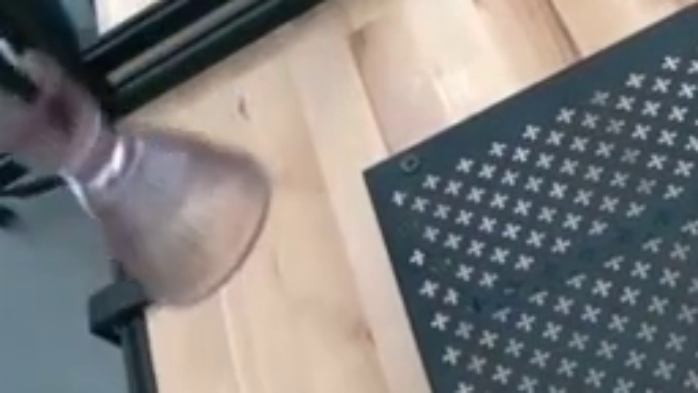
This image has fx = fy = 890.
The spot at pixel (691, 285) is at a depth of 0.31 metres.
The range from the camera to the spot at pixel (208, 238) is 0.34 metres.
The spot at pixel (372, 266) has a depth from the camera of 0.55 metres.
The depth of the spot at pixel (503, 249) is 0.35 metres.
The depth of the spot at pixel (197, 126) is 0.69 metres.
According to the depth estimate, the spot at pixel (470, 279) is 0.35 metres from the camera.
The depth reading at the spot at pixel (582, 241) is 0.34 metres.
